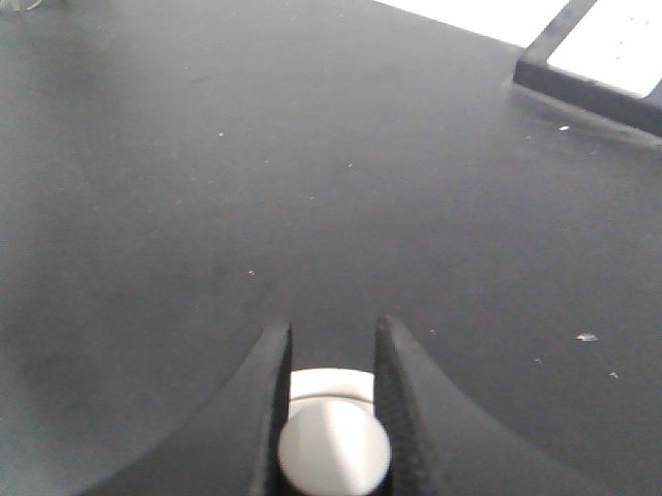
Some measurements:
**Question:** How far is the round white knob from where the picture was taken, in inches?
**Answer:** The camera is 3 inches from the round white knob.

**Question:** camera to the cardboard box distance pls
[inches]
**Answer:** I can't answer that: there isn't a cardboard box in the photo.

